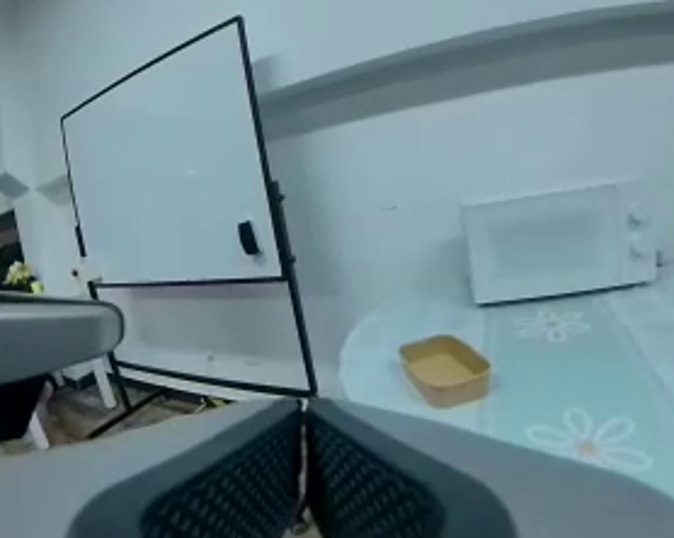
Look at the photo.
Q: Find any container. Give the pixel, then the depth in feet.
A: 444,371, 2.1 feet
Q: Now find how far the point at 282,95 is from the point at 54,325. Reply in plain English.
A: The vector from the point at 54,325 to the point at 282,95 has a length of 4.3 feet.
